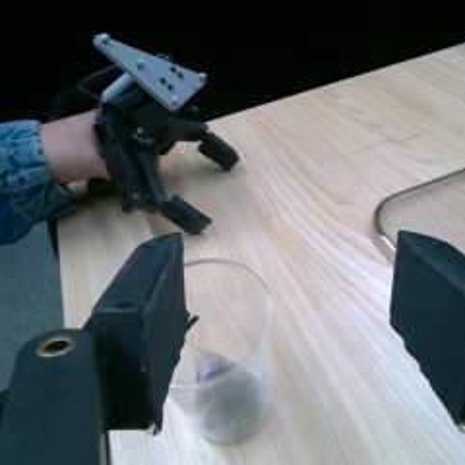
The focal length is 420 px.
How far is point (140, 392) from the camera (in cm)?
7.1
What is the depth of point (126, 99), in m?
0.322
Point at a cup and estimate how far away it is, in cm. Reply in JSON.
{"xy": [221, 390], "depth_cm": 18.3}
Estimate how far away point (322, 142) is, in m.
0.452
